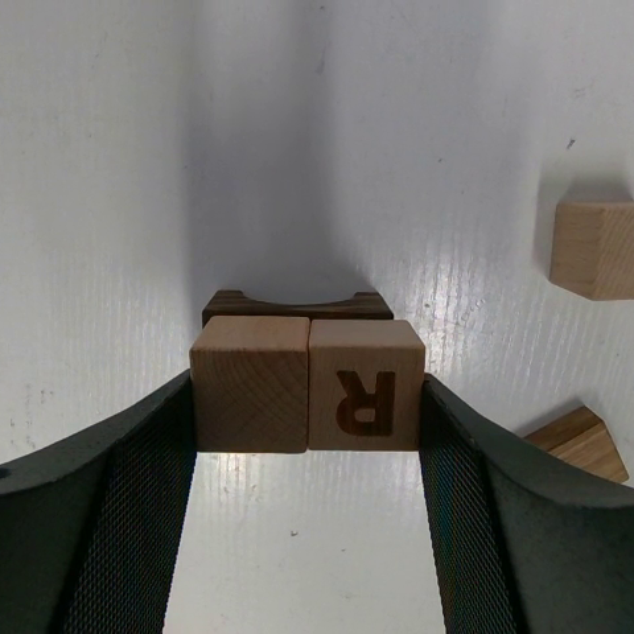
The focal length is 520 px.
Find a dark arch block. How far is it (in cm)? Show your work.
Pixel: (296, 305)
Edges: (204, 308), (384, 301)
Size in pixels = sqrt((384 - 204)^2 + (308 - 301)^2) = 180 px
True size ≈ 6.2 cm
Distance from the camera = focal length * true size / size in pixels = 520 * 6.2 / 180 = 17.9 cm
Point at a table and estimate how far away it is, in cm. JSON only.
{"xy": [41, 198], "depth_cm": 17.4}
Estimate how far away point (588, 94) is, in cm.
17.4
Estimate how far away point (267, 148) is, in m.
0.173
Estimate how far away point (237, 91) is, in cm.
16.8
